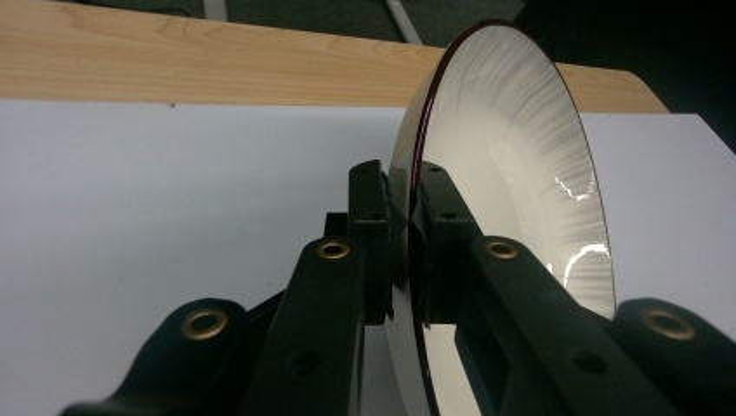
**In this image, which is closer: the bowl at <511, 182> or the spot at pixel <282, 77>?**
the bowl at <511, 182>

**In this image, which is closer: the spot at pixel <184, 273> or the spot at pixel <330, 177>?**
the spot at pixel <184, 273>

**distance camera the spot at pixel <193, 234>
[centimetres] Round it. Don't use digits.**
seventeen centimetres

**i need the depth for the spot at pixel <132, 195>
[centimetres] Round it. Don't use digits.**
seventeen centimetres

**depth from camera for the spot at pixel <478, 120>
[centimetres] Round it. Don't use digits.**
seventeen centimetres

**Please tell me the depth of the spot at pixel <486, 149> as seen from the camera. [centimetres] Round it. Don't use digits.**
seventeen centimetres

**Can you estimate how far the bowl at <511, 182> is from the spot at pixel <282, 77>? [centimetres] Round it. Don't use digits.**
eighteen centimetres

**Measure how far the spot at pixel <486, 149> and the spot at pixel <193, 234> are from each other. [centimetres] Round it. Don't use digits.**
fourteen centimetres

